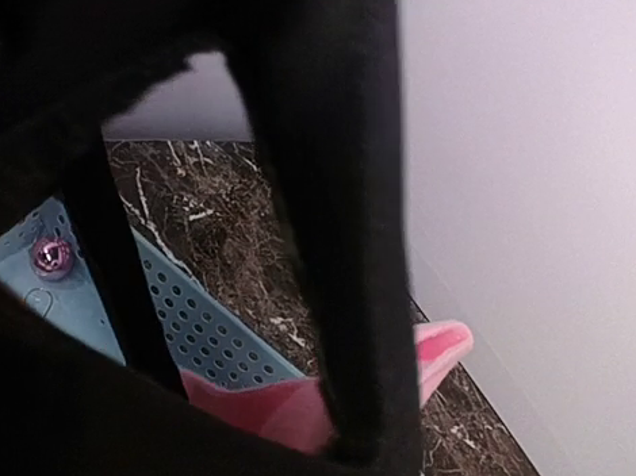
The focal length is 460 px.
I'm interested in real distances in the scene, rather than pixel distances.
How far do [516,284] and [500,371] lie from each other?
0.126 m

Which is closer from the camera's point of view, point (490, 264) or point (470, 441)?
point (470, 441)

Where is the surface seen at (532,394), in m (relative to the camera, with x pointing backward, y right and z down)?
(-0.568, 0.297, 0.212)

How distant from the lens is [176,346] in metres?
0.348

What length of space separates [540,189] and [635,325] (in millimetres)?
210

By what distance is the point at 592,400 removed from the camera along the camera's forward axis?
0.514 metres

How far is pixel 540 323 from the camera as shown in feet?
1.823

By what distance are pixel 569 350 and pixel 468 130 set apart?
32.0cm

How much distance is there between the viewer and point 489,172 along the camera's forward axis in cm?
58.1

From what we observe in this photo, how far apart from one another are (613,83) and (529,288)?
0.282 meters

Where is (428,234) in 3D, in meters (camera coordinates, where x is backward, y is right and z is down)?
(-0.649, 0.157, -0.005)

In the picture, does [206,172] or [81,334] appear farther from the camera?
[206,172]

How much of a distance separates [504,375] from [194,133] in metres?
0.566

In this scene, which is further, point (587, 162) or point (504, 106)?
point (504, 106)

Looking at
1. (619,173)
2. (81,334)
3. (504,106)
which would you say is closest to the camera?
(81,334)

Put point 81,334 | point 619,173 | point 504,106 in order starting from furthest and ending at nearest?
point 504,106
point 619,173
point 81,334

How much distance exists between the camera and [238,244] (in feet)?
1.681

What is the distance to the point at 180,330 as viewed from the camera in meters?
0.341

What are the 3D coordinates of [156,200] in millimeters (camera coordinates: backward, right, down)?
(-481, -175, -41)

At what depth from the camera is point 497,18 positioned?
0.541m

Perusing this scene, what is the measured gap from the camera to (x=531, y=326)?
1.853 ft

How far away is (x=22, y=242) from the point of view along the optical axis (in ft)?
1.068

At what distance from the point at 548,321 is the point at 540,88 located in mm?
297
